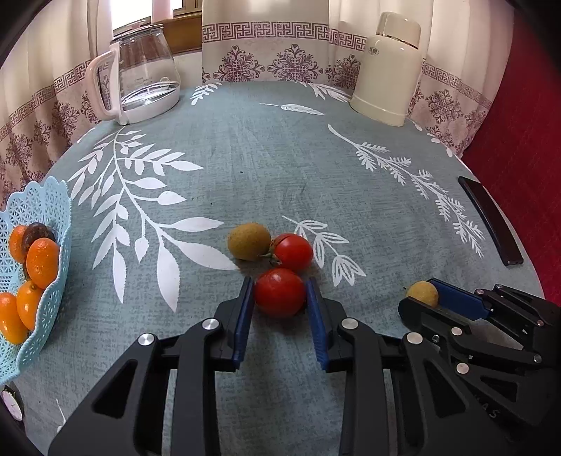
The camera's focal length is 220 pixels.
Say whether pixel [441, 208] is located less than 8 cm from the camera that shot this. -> no
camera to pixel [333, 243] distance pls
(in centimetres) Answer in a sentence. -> The distance between the lens and pixel [333, 243] is 16.2 cm.
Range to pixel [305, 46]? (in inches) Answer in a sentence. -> The distance between the lens and pixel [305, 46] is 16.2 in.
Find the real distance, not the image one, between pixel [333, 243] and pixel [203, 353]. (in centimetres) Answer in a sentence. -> Measured point to point, pixel [333, 243] and pixel [203, 353] are 12.5 cm apart.
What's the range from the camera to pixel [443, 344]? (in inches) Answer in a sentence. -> Seen from the camera, pixel [443, 344] lies at a depth of 3.2 in.
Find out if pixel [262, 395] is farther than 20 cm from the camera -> no
